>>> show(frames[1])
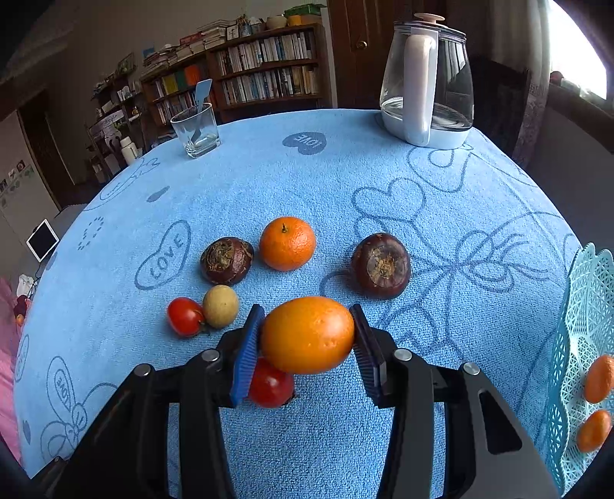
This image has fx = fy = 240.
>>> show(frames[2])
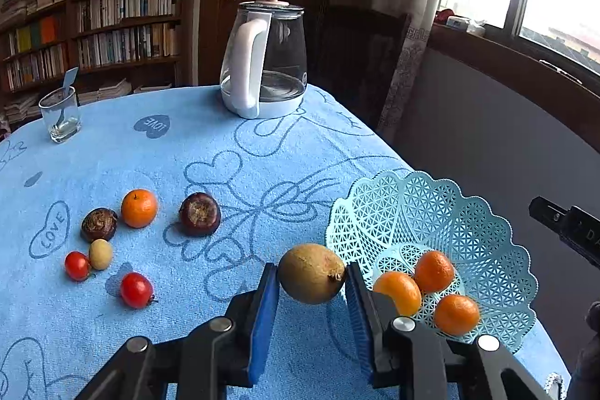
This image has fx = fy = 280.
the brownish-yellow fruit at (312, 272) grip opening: 2.8 cm
